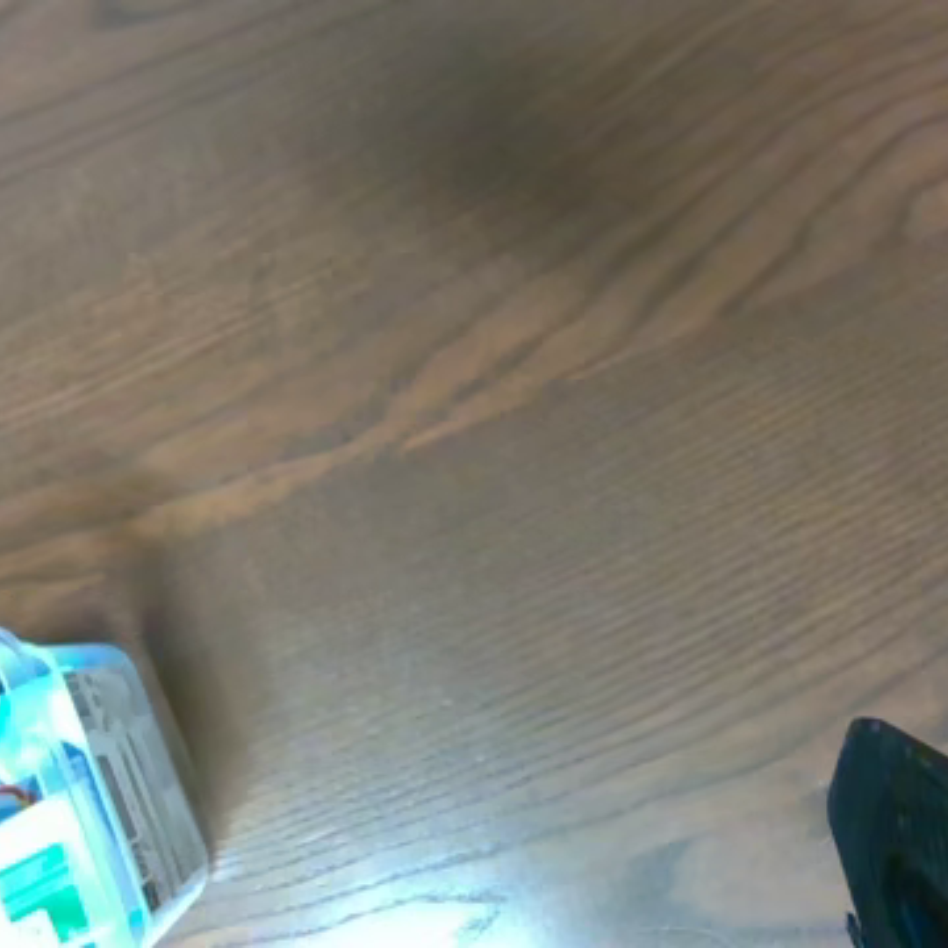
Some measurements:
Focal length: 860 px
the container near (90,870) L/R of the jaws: left
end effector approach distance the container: 13.6 centimeters
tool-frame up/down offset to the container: 17.5 centimeters down
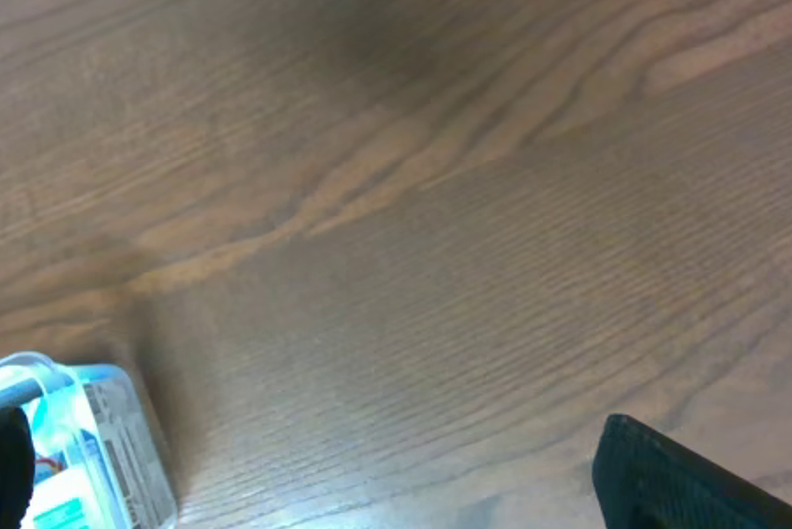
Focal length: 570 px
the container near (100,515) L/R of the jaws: left
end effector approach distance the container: 13.6 centimeters
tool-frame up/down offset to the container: 17.5 centimeters down
